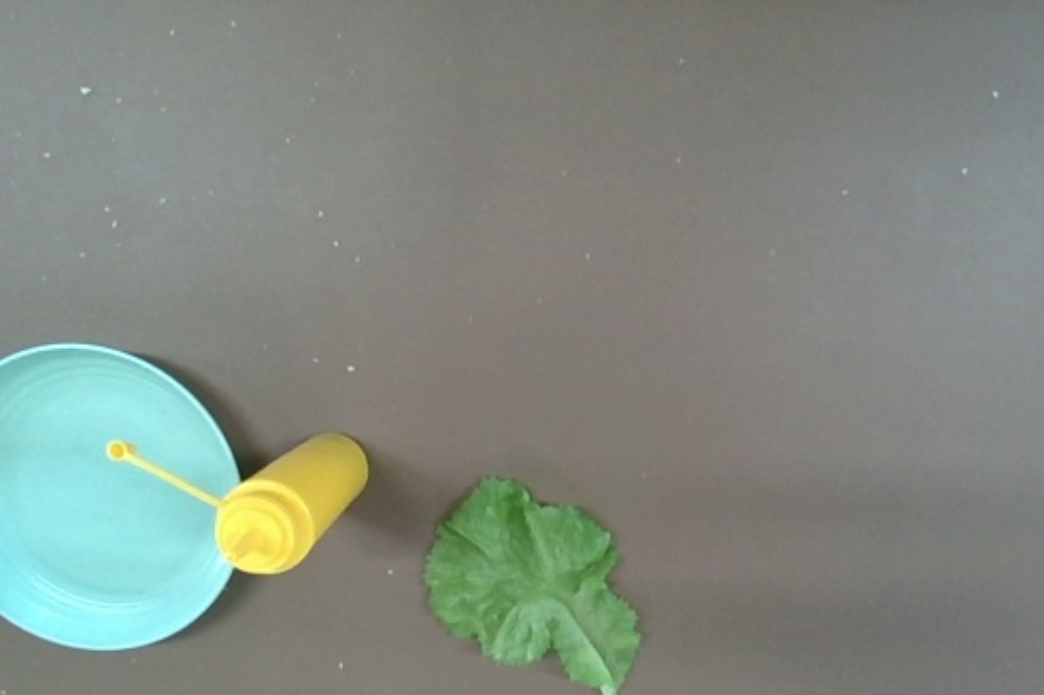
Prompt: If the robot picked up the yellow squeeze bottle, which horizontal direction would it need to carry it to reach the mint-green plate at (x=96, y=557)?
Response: Left.

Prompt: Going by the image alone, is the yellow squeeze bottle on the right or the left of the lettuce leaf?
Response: Left.

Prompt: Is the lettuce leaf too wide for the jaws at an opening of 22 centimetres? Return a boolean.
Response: False

